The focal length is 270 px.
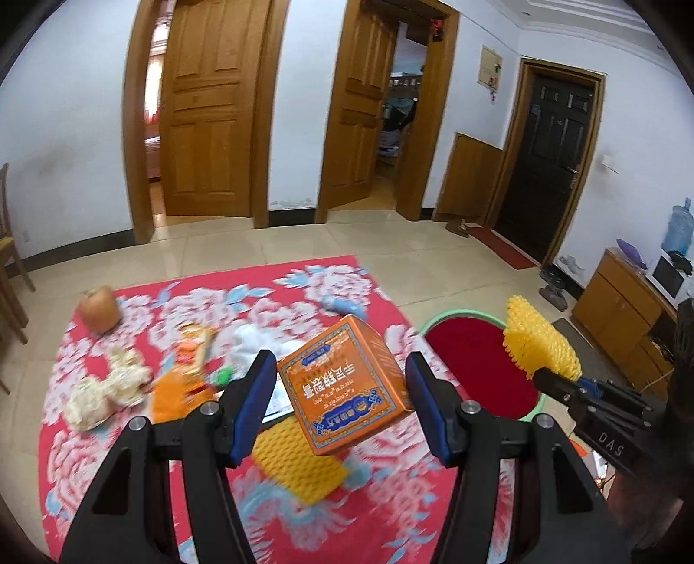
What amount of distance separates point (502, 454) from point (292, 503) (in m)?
0.202

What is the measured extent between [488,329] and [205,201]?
2040 millimetres

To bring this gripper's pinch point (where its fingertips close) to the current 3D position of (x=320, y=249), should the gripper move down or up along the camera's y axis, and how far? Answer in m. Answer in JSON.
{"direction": "up", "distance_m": 0.268}

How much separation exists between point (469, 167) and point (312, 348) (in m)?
2.614

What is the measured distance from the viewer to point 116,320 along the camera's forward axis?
278 mm

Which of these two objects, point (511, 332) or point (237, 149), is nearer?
point (511, 332)

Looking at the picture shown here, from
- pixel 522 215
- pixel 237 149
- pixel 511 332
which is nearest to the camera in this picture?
pixel 511 332

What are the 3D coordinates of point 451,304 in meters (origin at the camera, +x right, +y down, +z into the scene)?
(0.585, 0.097, 1.378)

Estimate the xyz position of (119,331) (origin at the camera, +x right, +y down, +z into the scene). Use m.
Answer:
(-0.327, 0.064, 0.280)

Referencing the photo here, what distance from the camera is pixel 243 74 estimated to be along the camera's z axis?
49.69 inches

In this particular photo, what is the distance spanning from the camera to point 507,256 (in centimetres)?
208.8

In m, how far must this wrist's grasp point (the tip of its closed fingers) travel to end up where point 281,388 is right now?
0.151

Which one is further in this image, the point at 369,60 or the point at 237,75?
the point at 369,60

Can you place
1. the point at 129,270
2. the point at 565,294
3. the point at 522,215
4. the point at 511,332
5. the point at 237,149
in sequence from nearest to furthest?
the point at 511,332, the point at 129,270, the point at 237,149, the point at 565,294, the point at 522,215

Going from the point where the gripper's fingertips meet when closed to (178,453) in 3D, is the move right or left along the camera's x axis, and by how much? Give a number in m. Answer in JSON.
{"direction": "left", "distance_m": 0.049}

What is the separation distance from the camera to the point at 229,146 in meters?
1.570

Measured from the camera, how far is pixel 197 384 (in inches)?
9.55

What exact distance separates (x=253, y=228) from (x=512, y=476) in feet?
6.206

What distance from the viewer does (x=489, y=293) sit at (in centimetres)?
154.0

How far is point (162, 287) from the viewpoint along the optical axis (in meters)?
0.370

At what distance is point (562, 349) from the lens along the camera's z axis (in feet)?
0.487

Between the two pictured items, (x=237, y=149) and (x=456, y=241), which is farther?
(x=456, y=241)

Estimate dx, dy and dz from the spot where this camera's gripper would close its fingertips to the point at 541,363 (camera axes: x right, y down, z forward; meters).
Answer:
(0.145, 0.022, 0.021)

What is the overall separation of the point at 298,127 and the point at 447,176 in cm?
139.8

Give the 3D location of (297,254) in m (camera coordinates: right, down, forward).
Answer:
(-0.282, -0.195, 1.581)

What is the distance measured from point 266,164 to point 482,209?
2218mm

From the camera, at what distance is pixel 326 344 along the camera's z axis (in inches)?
4.29
